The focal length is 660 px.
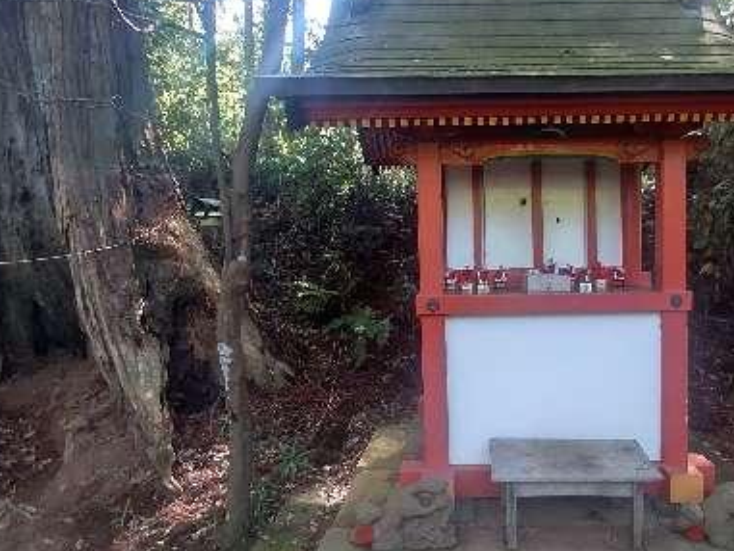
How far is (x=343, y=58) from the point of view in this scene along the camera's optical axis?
152 inches

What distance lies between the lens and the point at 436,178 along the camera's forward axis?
3.80 meters

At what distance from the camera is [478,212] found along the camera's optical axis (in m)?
4.43

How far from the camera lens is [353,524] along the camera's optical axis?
151 inches

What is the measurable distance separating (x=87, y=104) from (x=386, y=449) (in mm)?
3341

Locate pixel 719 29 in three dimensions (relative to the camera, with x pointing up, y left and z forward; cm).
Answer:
(154, -220, 391)

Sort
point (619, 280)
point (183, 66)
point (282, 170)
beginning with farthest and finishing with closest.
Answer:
1. point (183, 66)
2. point (282, 170)
3. point (619, 280)

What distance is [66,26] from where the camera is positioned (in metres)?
5.17

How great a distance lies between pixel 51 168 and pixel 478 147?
3.39m

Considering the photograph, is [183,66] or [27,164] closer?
[27,164]

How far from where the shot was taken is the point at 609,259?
436cm

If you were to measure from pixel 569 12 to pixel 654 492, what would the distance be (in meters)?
3.08

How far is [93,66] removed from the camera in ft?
17.3

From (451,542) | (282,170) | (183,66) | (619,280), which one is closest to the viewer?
(451,542)

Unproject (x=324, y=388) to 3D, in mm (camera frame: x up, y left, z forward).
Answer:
(-1068, 383, 6386)

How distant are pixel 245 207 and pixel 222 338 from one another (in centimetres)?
73

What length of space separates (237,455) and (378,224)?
184 inches

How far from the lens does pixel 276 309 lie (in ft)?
23.5

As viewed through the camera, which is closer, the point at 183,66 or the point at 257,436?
the point at 257,436

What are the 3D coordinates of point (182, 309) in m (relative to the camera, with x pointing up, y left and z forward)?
(-0.28, 1.51, 5.80)

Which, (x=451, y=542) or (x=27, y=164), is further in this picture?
(x=27, y=164)

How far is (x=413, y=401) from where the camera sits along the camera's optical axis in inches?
248

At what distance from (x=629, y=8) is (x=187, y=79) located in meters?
8.21
